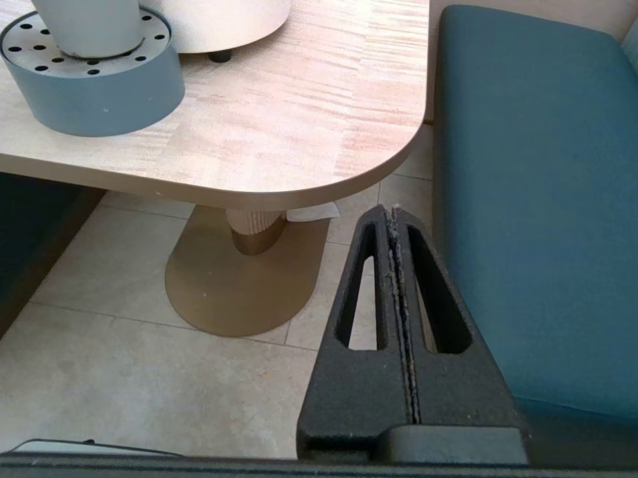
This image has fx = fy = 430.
**Question:** How far from the camera would you say the spot at (257, 399) is? Report lengths in meters. Answer in a sentence.
**Answer:** It's about 0.926 meters away.

**Question:** Looking from the camera, how much further away is the spot at (88, 332) than the spot at (607, 422)? Report lengths in meters. Answer in a sentence.
**Answer:** The spot at (88, 332) sits 0.449 meters further back.

**Question:** Say which is nearer to the lens: the spot at (471, 131) or the spot at (446, 79). Tell me briefly.
**Answer:** Closer: the spot at (471, 131)

**Question:** Quick one: the spot at (526, 81) or the spot at (70, 48), which is farther out from the camera? Answer in a sentence.
**Answer:** That's the spot at (526, 81).

**Question:** Next, the distance between the spot at (70, 48) and the spot at (526, 81). Report lengths in meters. Answer in a sentence.
**Answer:** That's roughly 1.004 meters.

